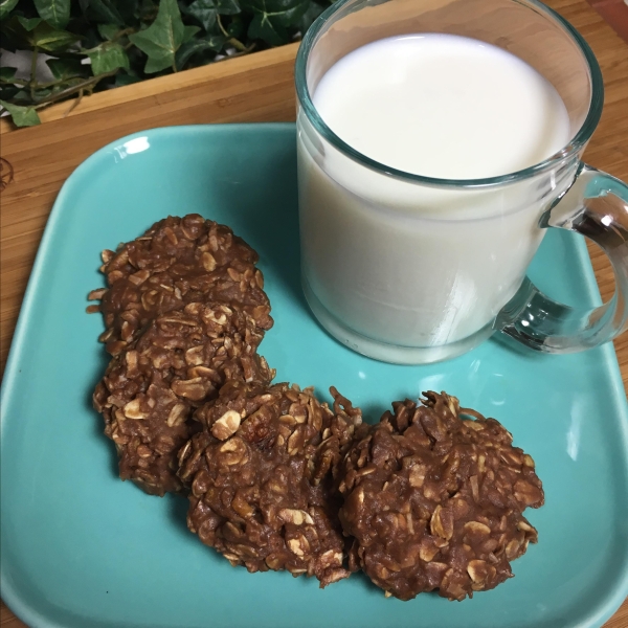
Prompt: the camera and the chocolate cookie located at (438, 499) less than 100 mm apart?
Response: no

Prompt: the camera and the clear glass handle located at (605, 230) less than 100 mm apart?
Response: no

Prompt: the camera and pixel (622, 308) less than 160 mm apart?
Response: no

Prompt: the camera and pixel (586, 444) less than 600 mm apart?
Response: yes

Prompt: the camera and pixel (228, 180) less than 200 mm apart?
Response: no

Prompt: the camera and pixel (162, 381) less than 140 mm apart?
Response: no

